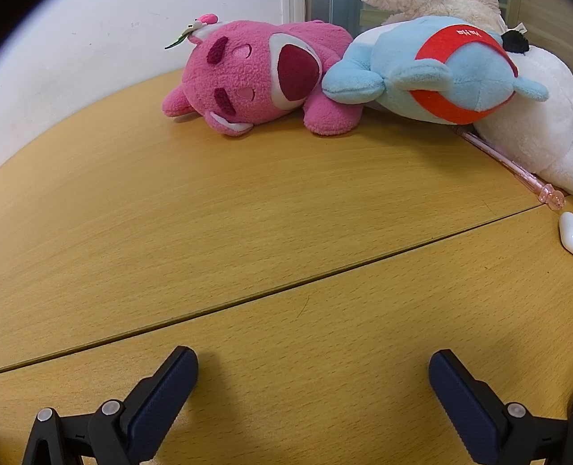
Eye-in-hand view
1. Can you tell if the pink pen seen at (510, 165) is closer to the camera than the worktop seen at (265, 236)? Return a boolean.
False
2. Checking: how far is the spot at (350, 186) from my camera right now?
8.3 inches.
3. Where along the depth axis is the blue plush seen at (435, 78), counting from the camera?
6.4 inches.
4. What's the distance to the pink plush seen at (261, 79) from the camera position?
10.0 inches.
